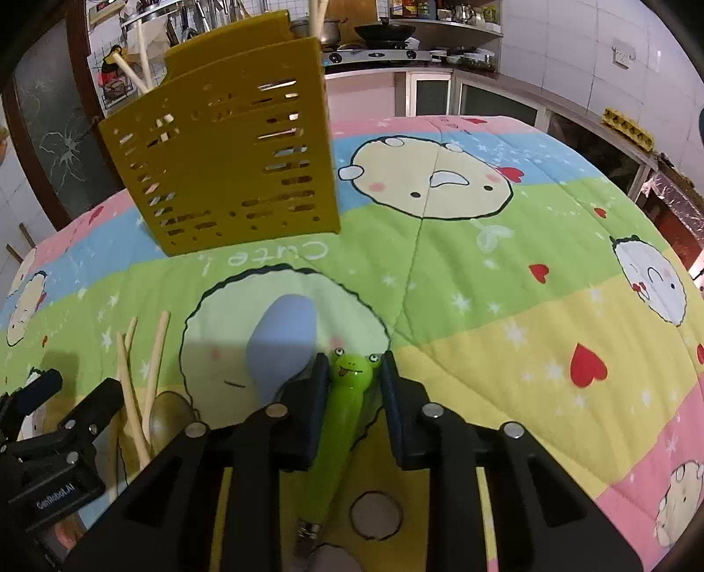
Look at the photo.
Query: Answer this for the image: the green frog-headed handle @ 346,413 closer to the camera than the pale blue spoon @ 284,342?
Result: yep
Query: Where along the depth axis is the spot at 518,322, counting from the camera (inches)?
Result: 4.9
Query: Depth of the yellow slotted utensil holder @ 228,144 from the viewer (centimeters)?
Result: 13.0
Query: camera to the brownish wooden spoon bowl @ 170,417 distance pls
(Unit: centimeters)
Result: 10.2
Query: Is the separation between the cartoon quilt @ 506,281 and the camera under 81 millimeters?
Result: nope
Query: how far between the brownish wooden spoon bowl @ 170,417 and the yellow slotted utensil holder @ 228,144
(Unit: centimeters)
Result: 15.3
